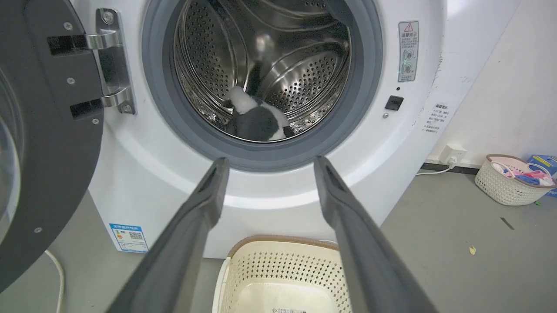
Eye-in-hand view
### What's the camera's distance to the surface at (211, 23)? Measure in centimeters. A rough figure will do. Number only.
59

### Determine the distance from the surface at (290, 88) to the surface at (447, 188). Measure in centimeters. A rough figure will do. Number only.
90

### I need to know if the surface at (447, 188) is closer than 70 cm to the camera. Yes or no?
No.

